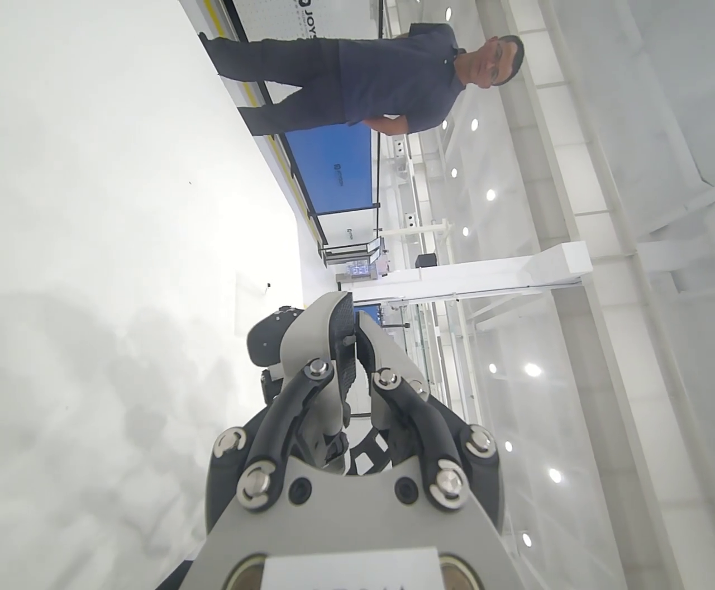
Q1. Does the spot at pixel (x=101, y=37) appear closer to the camera than the spot at pixel (x=410, y=160) in this picture? Yes or no?
A1. yes

Q2. Let me know whether the spot at pixel (x=595, y=148) is farther from the camera than 3.4 ft. Yes or no?
A2. yes

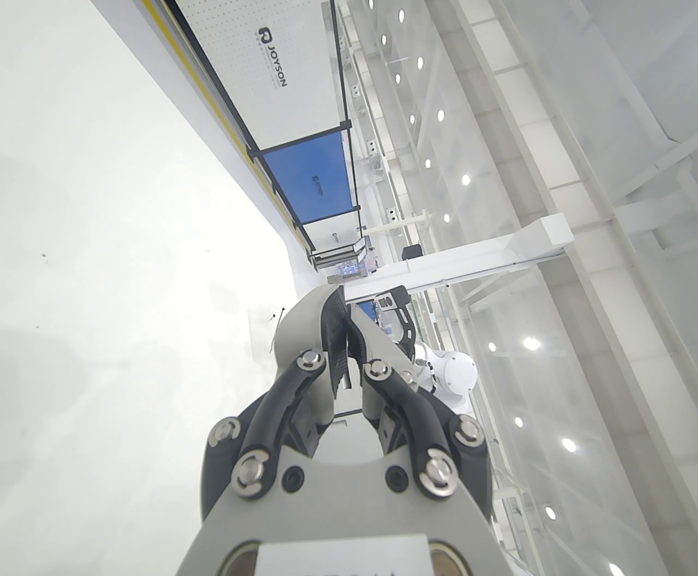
Q3. Does the spot at pixel (x=235, y=204) appear closer to the camera than the spot at pixel (x=506, y=403) in this picture? Yes or no?
A3. yes

Q4. Let me know whether the spot at pixel (x=78, y=284) is farther from the camera than 0.3 ft. Yes or no?
A4. yes

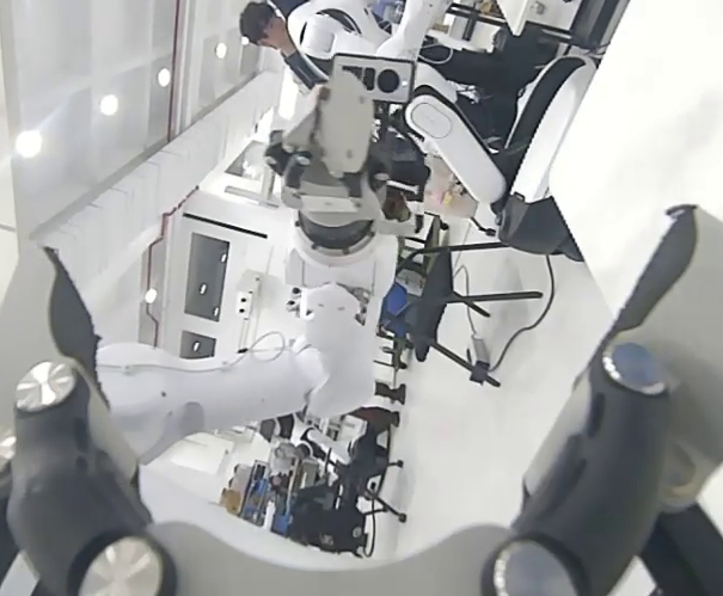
Q5. Let me know whether the spot at pixel (x=519, y=419) is farther from the camera than 6.1 ft. Yes or no?
A5. yes

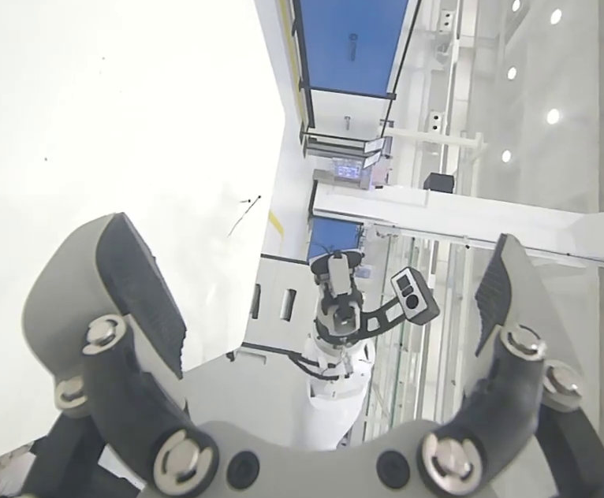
Q6. Let me know whether the spot at pixel (x=333, y=462) is farther from the camera than 0.09 ft. Yes or no?
A6. yes

